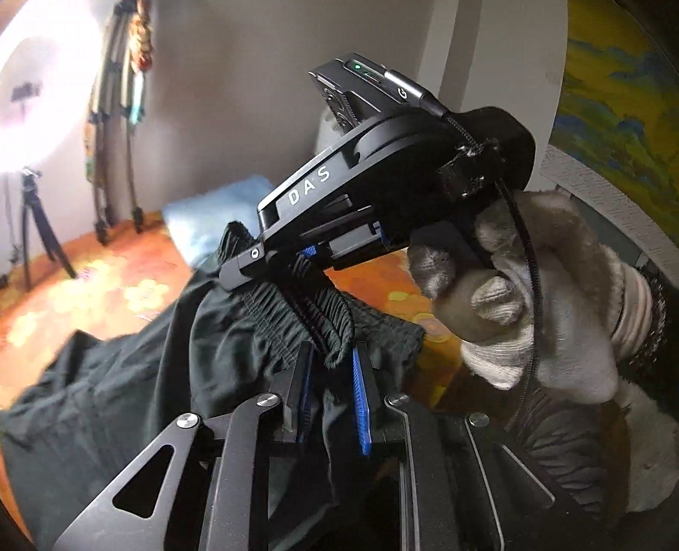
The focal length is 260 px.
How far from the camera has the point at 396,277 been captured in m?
0.464

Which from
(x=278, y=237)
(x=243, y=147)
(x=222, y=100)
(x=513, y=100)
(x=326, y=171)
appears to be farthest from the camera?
(x=513, y=100)

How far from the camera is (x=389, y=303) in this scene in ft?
1.302

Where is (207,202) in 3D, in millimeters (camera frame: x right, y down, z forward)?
(-253, -142, 451)

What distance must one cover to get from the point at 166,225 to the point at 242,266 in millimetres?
401

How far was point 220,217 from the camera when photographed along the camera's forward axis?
0.418 m

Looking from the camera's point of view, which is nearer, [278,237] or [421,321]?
[278,237]

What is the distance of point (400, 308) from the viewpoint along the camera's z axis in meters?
0.392

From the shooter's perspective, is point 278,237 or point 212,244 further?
point 212,244

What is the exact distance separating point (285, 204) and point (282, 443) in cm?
8.8

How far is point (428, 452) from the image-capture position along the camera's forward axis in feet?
0.174

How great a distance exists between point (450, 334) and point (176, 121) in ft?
2.083

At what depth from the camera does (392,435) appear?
0.065 meters

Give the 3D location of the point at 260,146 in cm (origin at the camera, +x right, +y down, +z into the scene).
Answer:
(-19.4, -32.1, 58.2)

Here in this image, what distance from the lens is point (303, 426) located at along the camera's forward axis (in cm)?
6.8

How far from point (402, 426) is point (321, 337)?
0.076m

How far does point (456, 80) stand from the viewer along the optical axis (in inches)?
32.00
